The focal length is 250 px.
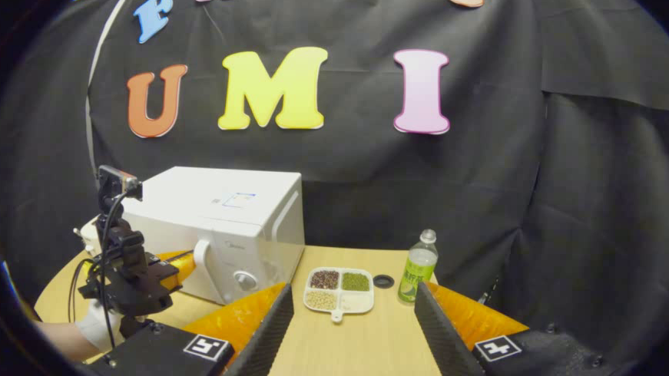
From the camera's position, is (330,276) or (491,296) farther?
(491,296)

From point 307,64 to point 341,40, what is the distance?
0.449ft

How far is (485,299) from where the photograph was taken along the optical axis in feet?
2.77

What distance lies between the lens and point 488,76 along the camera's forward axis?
0.57m

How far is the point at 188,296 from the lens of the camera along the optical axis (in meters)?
0.47

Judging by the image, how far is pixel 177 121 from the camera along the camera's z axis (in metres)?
0.73

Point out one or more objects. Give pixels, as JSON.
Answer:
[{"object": "small black ring", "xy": [383, 281]}, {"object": "green-labelled bottle", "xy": [418, 277]}]

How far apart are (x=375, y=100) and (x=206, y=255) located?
612 mm

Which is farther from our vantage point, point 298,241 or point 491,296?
point 491,296

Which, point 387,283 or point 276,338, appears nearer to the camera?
point 276,338

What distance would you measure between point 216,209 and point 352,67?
22.49 inches

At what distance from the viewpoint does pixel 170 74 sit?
66.0 centimetres

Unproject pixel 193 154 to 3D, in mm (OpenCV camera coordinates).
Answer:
(-498, -135, 766)

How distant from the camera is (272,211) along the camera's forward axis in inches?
16.75

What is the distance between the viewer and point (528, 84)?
0.54m

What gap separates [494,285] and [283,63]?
122.0 centimetres

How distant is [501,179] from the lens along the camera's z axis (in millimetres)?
654

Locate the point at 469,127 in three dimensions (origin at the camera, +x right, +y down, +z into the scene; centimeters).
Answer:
(39.7, -20.5, 63.3)
